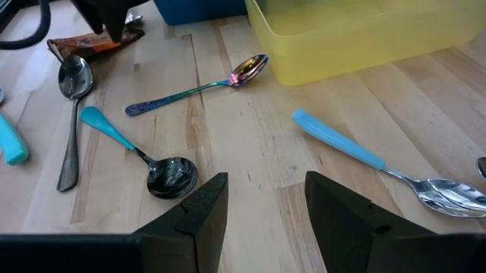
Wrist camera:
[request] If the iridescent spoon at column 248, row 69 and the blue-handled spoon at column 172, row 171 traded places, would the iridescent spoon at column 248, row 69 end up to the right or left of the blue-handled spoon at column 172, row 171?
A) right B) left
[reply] B
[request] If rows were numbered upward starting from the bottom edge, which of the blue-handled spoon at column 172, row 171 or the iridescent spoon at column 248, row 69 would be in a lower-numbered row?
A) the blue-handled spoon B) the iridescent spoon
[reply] A
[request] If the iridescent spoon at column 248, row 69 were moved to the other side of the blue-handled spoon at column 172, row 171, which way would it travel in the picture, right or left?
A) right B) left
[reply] B
